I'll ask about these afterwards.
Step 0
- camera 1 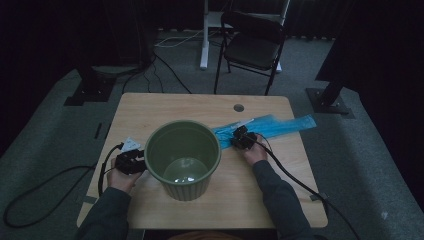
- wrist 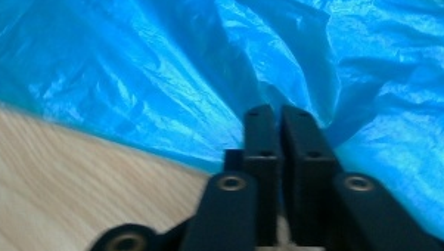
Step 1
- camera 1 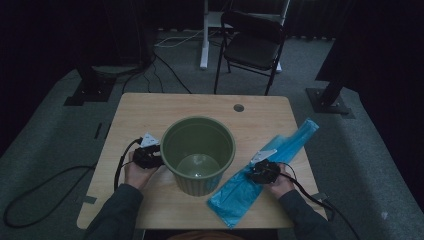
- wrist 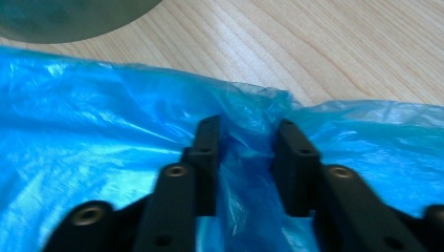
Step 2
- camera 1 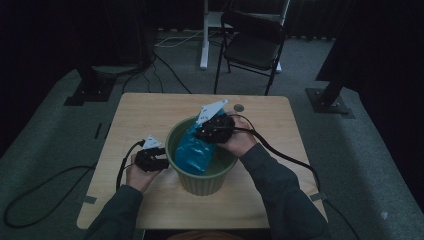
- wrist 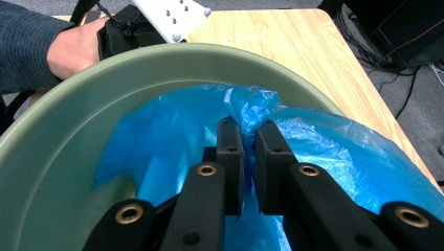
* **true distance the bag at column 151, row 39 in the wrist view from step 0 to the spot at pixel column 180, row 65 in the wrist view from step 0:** 1.6cm
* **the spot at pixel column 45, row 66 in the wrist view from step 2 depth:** 24.1cm
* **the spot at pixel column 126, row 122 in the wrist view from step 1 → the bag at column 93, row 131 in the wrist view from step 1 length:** 1.5cm
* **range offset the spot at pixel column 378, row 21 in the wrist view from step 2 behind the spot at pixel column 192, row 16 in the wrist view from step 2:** 111.5cm
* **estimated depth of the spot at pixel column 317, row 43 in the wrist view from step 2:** 48.9cm
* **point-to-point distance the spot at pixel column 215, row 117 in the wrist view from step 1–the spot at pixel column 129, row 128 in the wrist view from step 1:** 3.7cm
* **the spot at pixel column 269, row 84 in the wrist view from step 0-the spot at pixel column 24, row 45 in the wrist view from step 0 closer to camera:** the spot at pixel column 269, row 84 in the wrist view from step 0
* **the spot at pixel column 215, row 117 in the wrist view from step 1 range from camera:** 9.8cm
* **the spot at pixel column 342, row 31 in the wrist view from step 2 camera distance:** 139.5cm
